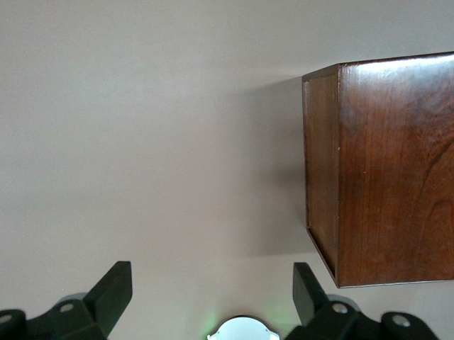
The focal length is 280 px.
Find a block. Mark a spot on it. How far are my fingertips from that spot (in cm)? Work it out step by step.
Where the fingertips would meet: at (212, 276), depth ≈ 16.4 cm
Block: at (379, 116), depth ≈ 37.3 cm
Ahead = object depth - fingertip depth = 37.3 - 16.4 = 20.9 cm
Right of the fingertips ≈ 21.5 cm
Down from the fingertips ≈ -14.0 cm
Straight-line distance = sqrt(ahead^2 + right^2 + down^2) = sqrt(20.9^2 + 21.5^2 + (-14.0)^2) = 33.1 cm
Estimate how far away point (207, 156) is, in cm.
61.2
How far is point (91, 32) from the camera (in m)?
0.555
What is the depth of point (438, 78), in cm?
35.8
